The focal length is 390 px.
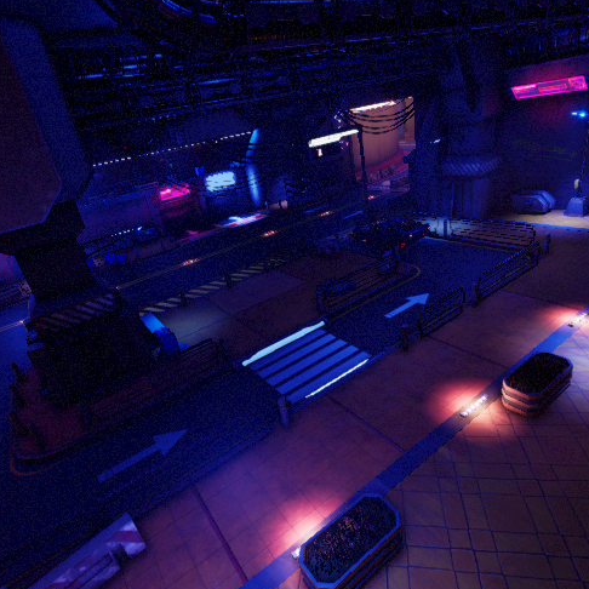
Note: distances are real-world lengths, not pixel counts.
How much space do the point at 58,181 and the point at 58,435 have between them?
9042 millimetres

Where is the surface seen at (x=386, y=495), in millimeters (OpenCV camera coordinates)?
(2232, 4908, 9498)

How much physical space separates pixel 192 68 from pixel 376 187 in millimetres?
30459

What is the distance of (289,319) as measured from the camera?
60.8 feet

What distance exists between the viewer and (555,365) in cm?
1153

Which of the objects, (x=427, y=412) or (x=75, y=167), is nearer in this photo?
(x=427, y=412)

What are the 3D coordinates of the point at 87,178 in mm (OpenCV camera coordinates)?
(-7492, -4189, 13932)

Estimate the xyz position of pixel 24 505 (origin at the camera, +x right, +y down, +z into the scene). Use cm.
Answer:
(-795, 624, 1124)

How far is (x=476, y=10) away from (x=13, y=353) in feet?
83.1

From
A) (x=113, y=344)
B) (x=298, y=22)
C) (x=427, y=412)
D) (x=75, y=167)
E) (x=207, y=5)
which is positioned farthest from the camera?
(x=113, y=344)

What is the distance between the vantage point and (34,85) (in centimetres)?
1183

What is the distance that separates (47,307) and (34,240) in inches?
101

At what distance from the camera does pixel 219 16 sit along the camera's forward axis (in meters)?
7.80

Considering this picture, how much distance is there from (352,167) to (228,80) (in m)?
30.9

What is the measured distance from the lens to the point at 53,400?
1476 cm

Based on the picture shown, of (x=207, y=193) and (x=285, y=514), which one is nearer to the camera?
(x=285, y=514)

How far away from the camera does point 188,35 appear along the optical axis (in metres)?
7.55

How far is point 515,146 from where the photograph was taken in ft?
87.5

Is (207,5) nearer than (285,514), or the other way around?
(207,5)

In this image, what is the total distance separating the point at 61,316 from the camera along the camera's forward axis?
581 inches

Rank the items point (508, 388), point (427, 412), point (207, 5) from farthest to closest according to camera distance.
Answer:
1. point (427, 412)
2. point (508, 388)
3. point (207, 5)

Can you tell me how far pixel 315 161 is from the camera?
41645 millimetres

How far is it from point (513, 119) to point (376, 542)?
28.0 metres
